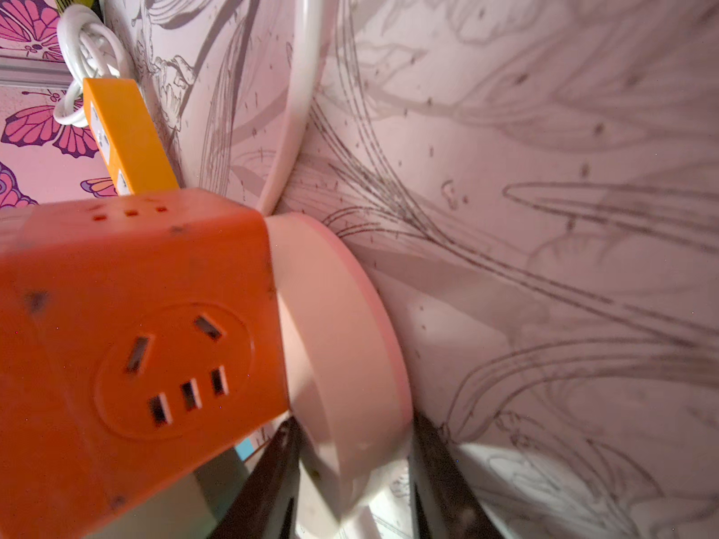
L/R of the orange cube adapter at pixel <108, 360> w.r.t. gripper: Left.
